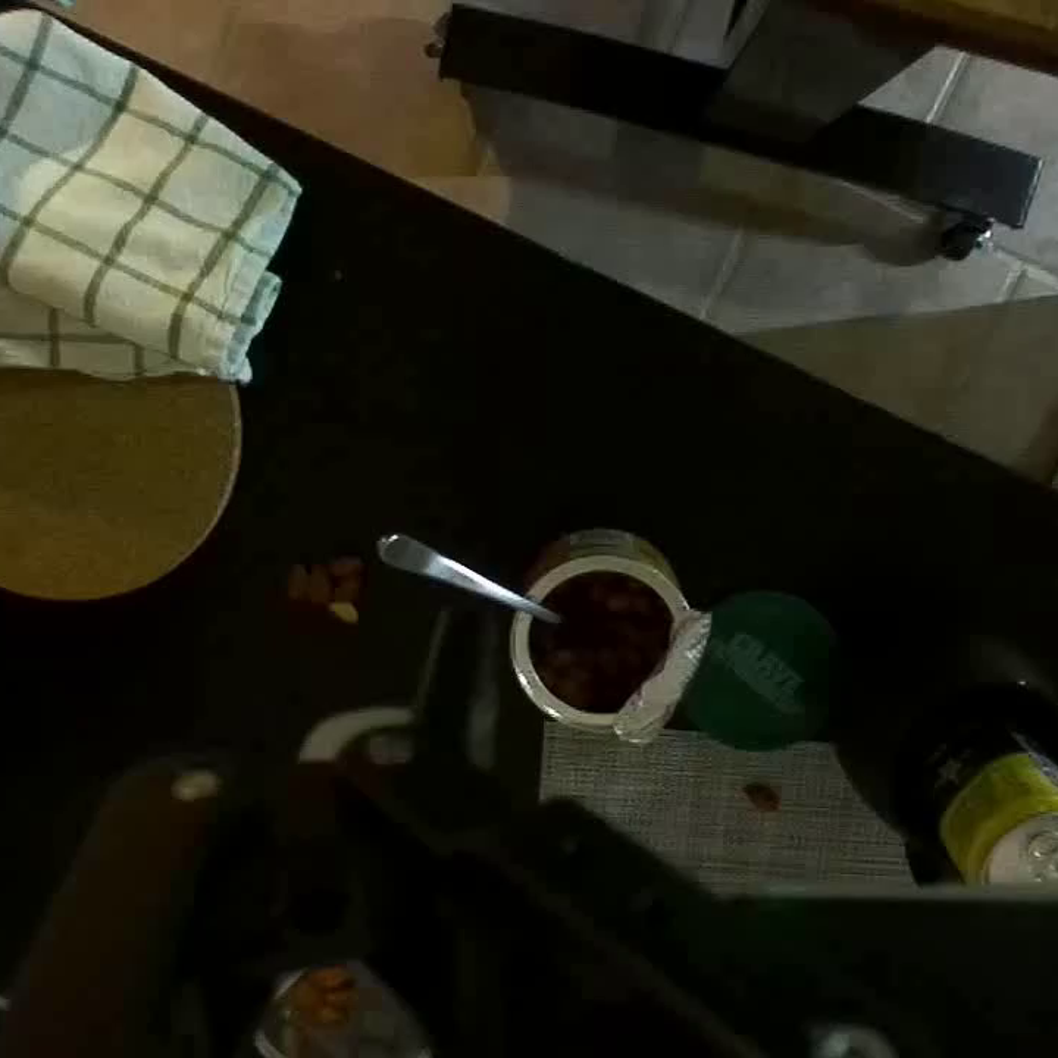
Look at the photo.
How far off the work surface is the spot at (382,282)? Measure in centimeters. 0.0
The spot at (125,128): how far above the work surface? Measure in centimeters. 1.6
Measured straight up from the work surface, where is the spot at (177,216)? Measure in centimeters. 3.2
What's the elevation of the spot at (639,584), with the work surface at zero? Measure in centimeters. 4.0
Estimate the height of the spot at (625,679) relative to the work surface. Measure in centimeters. 4.2
